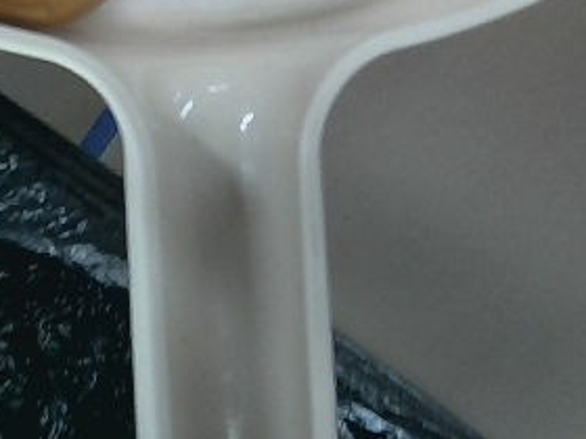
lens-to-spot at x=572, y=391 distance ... 37.9 centimetres
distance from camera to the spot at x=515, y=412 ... 37.5 centimetres
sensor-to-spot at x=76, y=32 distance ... 19.3 centimetres
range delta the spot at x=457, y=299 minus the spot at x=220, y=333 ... 23.1 centimetres
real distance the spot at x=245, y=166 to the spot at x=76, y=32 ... 6.3 centimetres
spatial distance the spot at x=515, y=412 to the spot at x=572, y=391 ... 2.3 centimetres
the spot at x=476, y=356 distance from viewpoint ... 37.6 centimetres
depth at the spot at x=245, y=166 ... 15.1 centimetres
